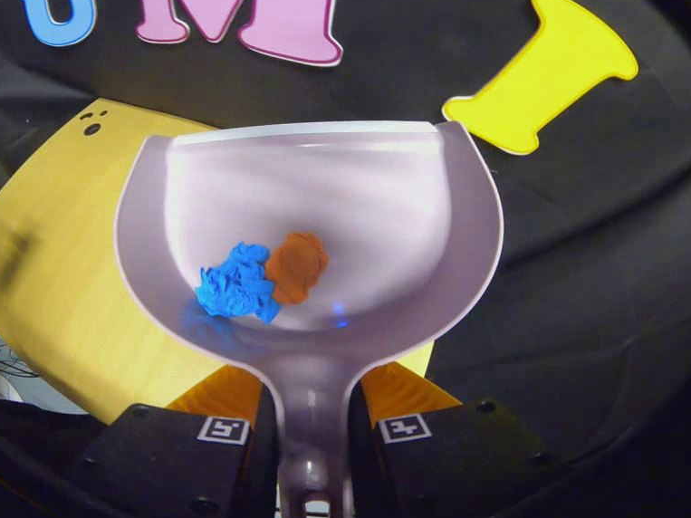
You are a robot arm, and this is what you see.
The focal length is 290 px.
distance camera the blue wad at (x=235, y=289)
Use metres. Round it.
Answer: Approx. 0.14 m
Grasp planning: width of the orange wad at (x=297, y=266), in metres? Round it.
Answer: Approx. 0.03 m
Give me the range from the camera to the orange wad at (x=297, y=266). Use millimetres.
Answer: Approx. 149 mm
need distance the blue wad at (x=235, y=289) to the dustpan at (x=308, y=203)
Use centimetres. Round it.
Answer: Approx. 7 cm
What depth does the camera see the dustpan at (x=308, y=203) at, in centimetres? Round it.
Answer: Approx. 16 cm
